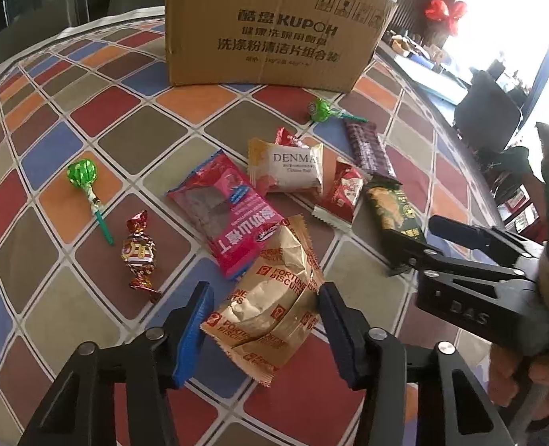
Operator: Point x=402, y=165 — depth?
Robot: 10 in
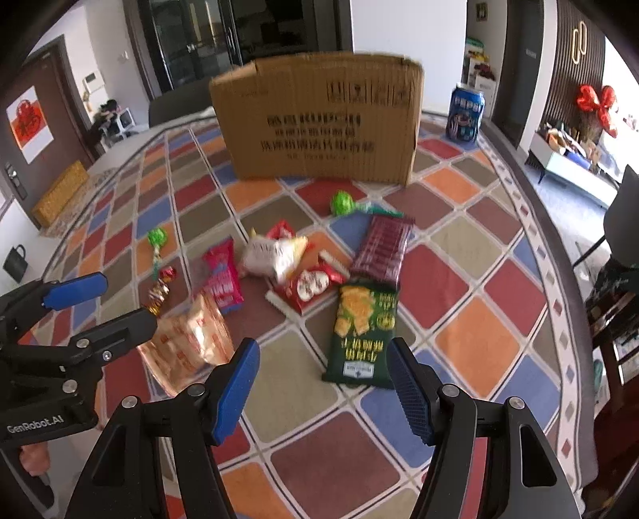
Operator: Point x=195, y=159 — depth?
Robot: 15 in
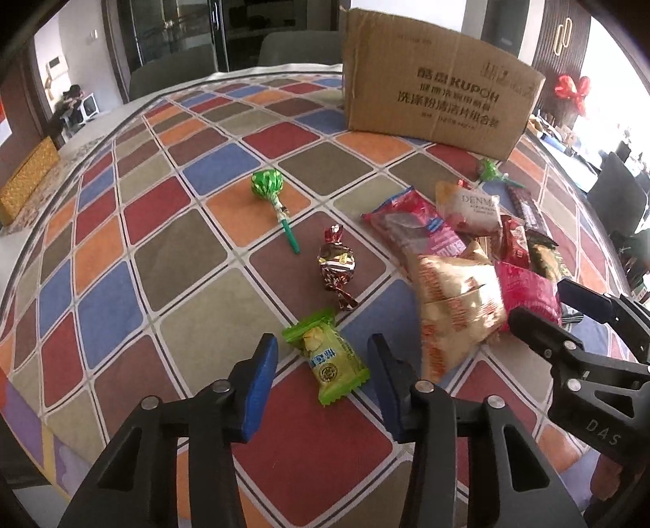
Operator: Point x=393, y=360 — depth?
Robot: 4 in
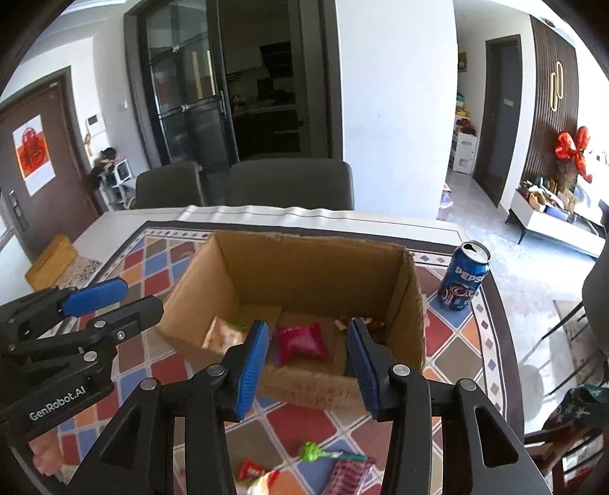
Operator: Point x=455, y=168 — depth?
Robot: 104 in
